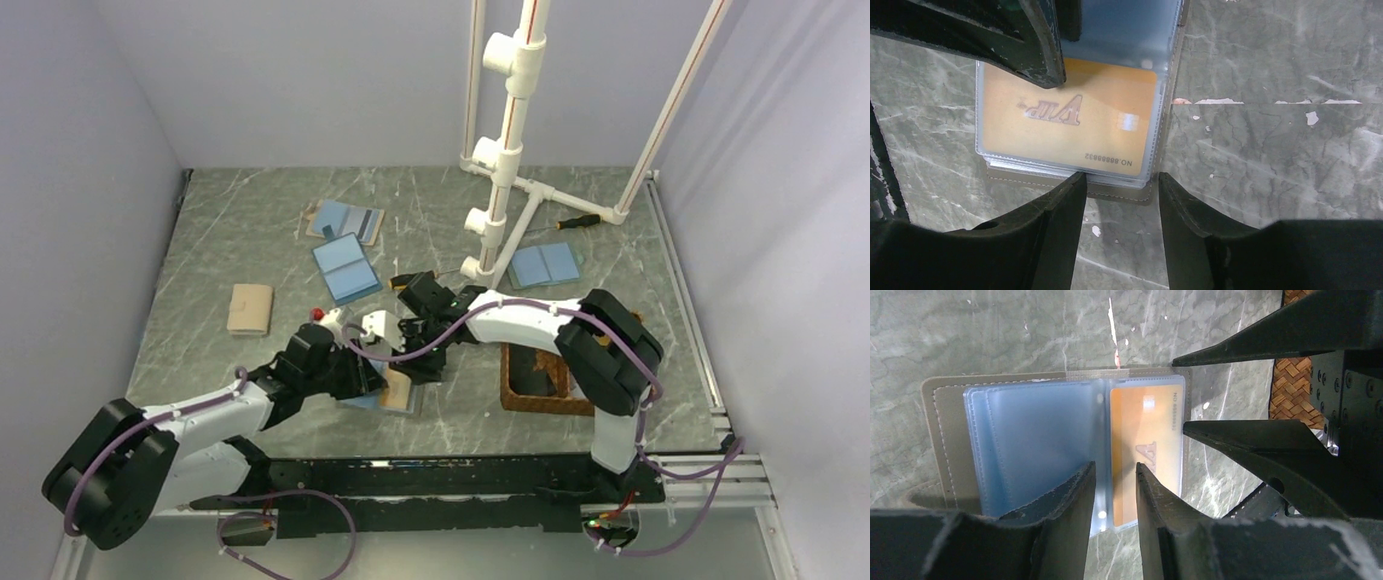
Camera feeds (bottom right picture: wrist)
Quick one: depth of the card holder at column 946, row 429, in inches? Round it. The camera is 4 inches from the card holder at column 946, row 429.
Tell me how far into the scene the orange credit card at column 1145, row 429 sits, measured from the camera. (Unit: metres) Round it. The camera is 0.16 metres from the orange credit card at column 1145, row 429.
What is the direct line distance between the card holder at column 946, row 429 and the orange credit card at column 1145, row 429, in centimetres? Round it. They're about 10 centimetres apart.
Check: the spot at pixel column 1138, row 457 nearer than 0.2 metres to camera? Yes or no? yes
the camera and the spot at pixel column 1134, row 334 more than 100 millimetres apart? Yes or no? yes
